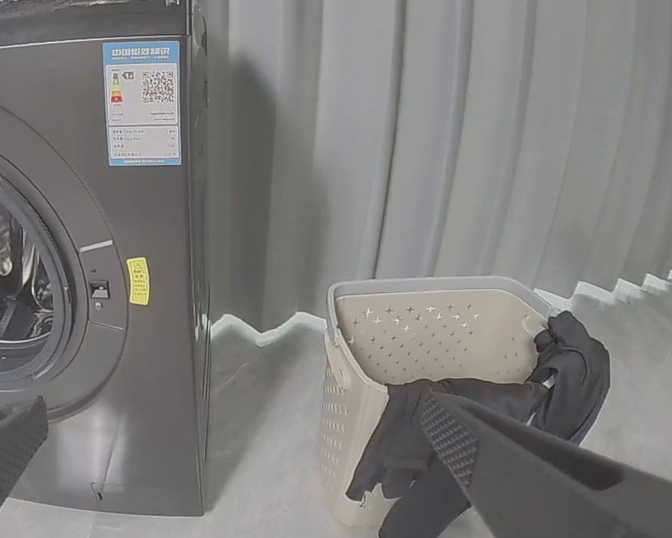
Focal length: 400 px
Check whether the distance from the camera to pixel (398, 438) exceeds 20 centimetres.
Yes.
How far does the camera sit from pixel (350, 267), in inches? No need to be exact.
About 42 inches.
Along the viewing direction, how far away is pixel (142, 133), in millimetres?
About 300 millimetres.
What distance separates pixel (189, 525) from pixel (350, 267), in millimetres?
About 688 millimetres.
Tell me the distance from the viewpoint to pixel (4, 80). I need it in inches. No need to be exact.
About 9 inches.
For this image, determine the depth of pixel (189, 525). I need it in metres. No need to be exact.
About 0.59 metres.
